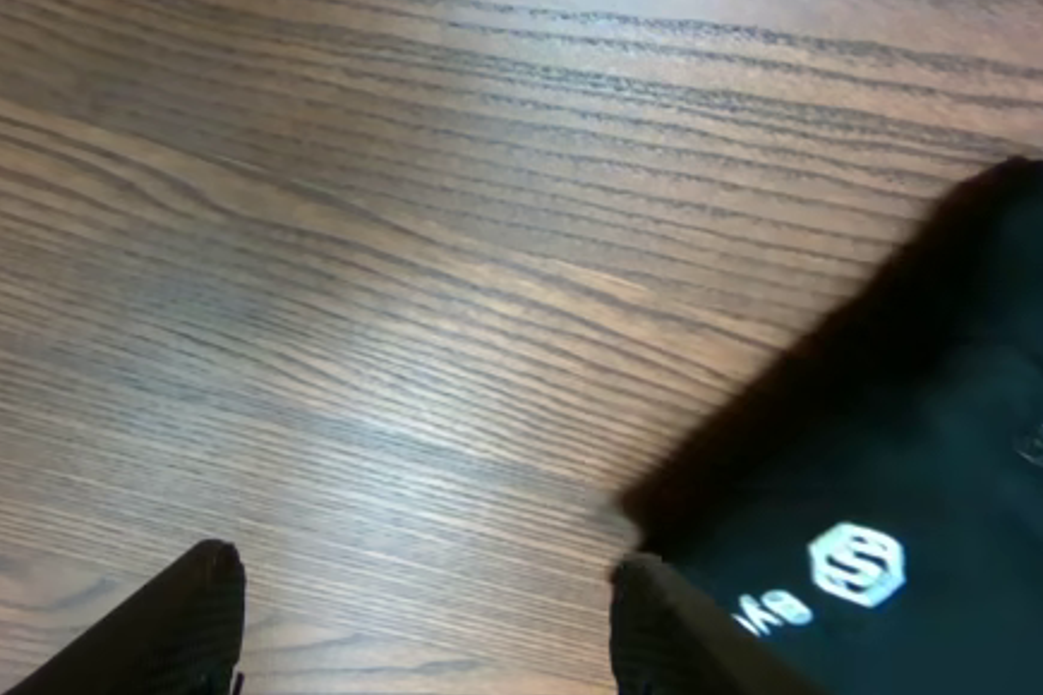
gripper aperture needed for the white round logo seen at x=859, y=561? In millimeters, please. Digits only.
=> 33
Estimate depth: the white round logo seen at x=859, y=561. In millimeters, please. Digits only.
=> 234
